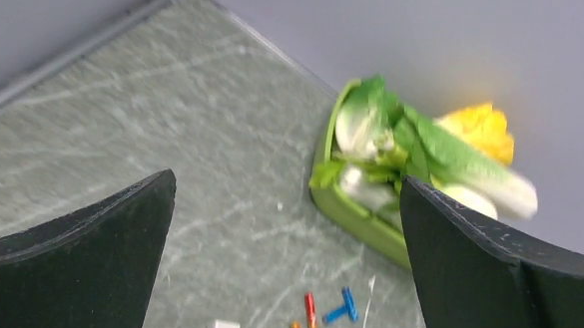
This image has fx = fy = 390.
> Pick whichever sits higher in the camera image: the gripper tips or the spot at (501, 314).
In the camera image, the gripper tips appear higher than the spot at (501, 314).
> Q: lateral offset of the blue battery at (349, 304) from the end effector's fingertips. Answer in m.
I'd say 0.067 m right.
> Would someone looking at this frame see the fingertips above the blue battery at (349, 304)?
Yes.
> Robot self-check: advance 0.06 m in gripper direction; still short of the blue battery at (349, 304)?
yes
